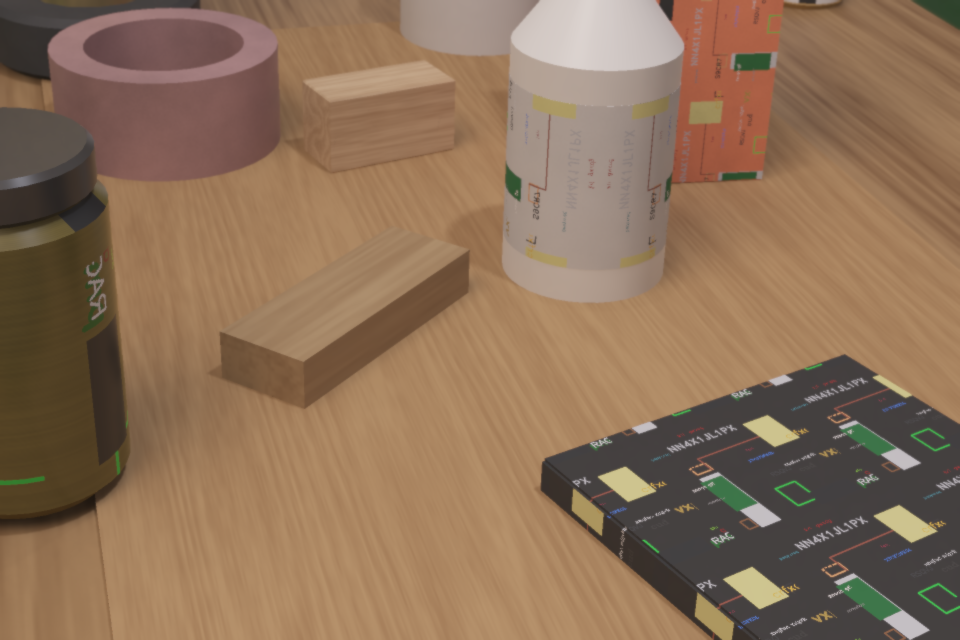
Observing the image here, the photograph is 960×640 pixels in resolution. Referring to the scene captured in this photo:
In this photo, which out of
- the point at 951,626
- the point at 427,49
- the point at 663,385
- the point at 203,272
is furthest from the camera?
the point at 427,49

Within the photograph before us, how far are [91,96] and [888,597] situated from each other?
0.44m

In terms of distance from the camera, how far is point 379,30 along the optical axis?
94.4cm

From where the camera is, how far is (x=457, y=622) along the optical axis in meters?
0.48

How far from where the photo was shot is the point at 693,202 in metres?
0.74

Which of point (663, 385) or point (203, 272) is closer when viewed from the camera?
point (663, 385)

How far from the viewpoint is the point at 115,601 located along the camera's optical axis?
1.575 feet

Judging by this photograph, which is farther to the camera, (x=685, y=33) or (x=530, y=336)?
(x=685, y=33)

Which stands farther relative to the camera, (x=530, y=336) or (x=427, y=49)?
(x=427, y=49)

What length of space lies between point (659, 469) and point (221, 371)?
0.17 metres

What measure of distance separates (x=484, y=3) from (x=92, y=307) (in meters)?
0.46

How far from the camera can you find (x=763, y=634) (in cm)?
45.6

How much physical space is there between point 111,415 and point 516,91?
0.21m

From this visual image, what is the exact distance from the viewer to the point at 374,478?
54.0 centimetres

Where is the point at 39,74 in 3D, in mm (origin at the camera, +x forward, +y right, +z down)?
(852, -233, -130)

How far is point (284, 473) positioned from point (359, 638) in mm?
89

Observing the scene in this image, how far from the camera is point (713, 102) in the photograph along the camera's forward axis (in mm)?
744

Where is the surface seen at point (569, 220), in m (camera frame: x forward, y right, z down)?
(0.638, 0.035, -0.039)

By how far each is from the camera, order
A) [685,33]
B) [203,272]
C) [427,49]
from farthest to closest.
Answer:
1. [427,49]
2. [685,33]
3. [203,272]

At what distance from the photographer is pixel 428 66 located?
78.6cm

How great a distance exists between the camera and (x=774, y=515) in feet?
1.66

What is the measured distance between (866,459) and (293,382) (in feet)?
0.66

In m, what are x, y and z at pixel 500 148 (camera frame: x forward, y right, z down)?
(0.793, 0.010, -0.085)
